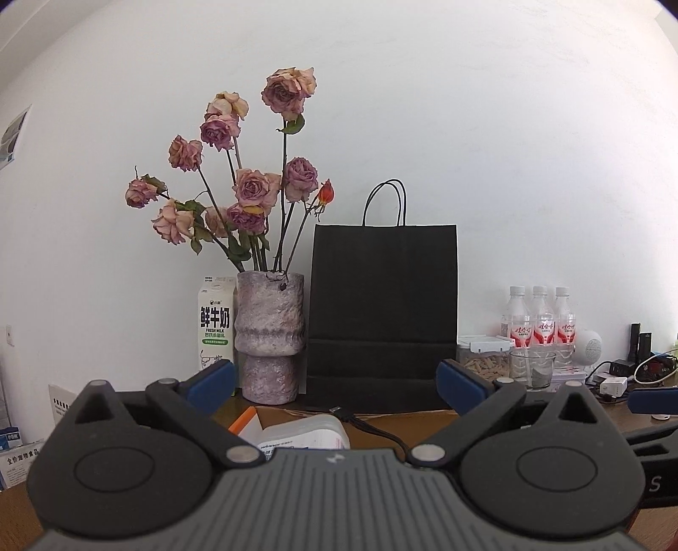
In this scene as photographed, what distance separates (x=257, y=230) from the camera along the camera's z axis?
0.49 metres

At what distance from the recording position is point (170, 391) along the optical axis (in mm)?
84

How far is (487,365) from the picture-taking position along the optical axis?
0.49 m

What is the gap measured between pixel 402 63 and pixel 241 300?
2.255ft

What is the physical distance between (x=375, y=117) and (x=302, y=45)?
32.7 centimetres

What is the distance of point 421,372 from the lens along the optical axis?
50.1 centimetres

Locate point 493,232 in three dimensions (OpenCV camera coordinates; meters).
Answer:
(0.333, -0.108, 0.609)

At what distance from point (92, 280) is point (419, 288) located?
86.5 centimetres

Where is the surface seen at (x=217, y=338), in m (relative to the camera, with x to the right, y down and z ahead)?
(-0.225, 0.103, 0.564)

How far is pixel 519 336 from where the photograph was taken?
532 millimetres

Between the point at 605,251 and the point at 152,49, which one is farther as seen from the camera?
the point at 152,49

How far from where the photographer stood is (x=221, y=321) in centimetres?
56.8

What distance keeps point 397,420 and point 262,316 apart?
0.29m

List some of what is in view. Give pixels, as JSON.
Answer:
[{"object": "black cable", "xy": [364, 425]}, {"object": "clear plastic packet", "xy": [305, 432]}]

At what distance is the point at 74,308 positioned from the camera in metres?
0.72

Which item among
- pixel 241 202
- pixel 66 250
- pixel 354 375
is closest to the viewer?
pixel 241 202

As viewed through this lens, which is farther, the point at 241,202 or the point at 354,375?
the point at 354,375

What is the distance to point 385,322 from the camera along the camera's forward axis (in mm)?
517
